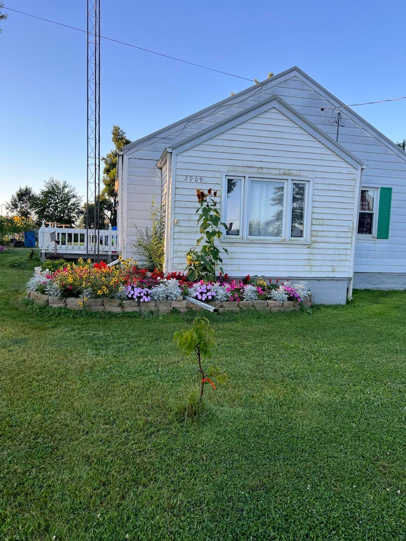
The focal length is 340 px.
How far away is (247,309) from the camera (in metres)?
5.65

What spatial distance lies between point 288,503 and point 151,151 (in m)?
7.31

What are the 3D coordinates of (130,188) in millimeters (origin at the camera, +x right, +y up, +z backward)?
(-1617, 1852, -7660)

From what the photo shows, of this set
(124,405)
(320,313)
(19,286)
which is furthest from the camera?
(19,286)

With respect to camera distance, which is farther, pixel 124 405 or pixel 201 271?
pixel 201 271

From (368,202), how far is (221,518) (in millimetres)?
8145

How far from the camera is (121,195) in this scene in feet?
26.1

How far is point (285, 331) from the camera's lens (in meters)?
4.83

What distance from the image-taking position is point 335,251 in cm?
671

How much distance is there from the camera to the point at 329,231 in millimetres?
6641

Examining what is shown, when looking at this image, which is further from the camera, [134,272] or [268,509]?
[134,272]

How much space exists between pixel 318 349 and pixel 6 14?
6928 millimetres

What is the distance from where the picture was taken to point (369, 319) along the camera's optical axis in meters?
5.71

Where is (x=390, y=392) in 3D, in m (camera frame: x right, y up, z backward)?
(1.64, -1.07, -2.99)

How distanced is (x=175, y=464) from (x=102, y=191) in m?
22.9

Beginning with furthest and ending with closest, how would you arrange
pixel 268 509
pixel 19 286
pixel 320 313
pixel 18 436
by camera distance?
pixel 19 286, pixel 320 313, pixel 18 436, pixel 268 509

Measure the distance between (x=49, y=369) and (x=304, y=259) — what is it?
4983 mm

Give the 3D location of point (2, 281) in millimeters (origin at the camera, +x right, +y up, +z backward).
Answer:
(-4535, -258, -7707)

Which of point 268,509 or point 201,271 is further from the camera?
point 201,271

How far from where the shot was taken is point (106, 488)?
175 centimetres

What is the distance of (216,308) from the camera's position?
5117mm

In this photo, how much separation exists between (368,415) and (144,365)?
201 cm

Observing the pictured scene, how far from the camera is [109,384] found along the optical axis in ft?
9.66
